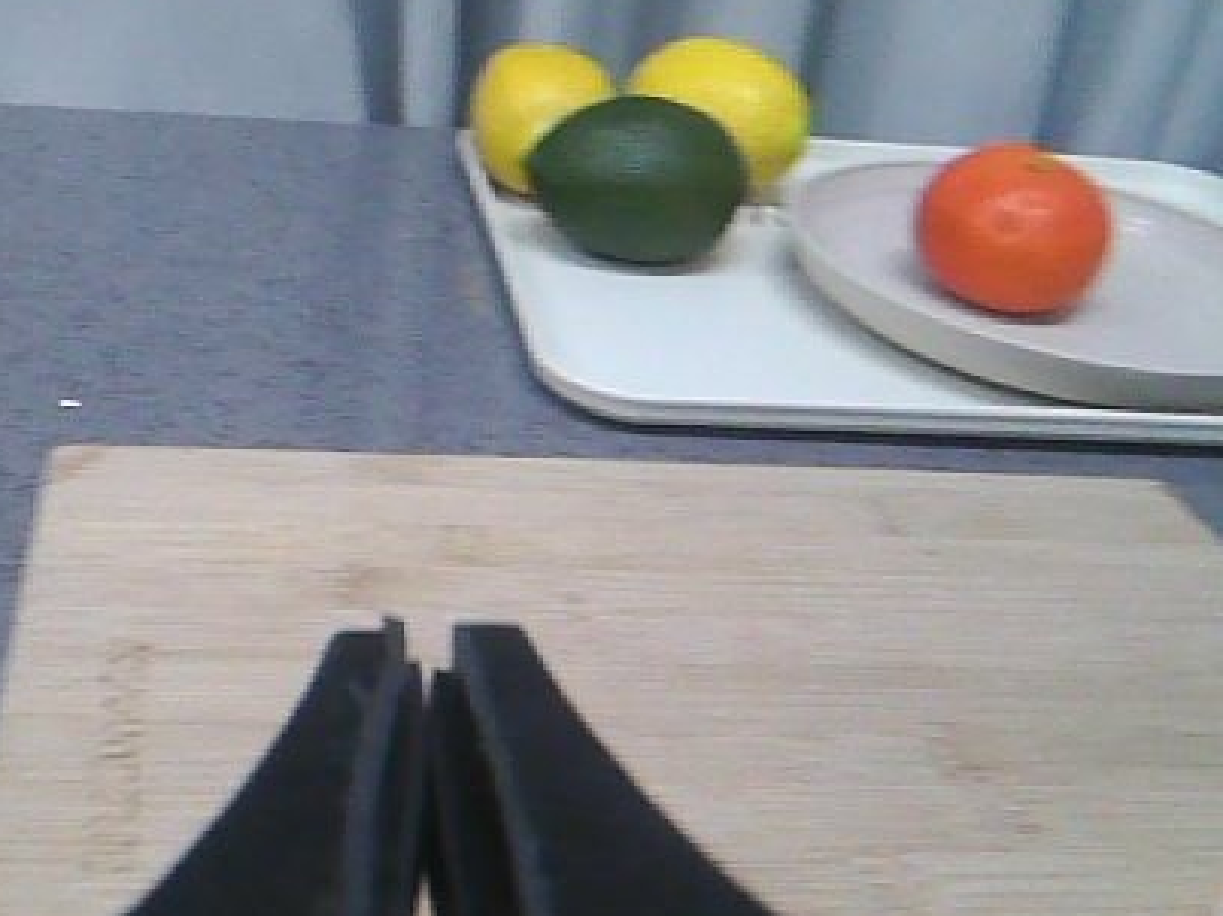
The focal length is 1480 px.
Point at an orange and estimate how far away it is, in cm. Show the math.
Location: (1012, 219)
Endpoints: (1013, 144), (1013, 313)
Span in pixels = 313 - 144 = 169 px
True span ≈ 6.6 cm
Distance = focal length × true span / span in pixels = 1480 × 6.6 / 169 = 57.8 cm
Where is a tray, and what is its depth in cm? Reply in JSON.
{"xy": [729, 341], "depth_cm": 53.9}
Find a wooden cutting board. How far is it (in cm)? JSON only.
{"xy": [984, 720], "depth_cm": 34.6}
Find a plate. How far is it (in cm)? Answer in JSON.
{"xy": [1194, 323], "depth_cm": 59.8}
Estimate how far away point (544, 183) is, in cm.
57.4
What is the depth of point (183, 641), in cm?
34.1
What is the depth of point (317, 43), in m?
0.695
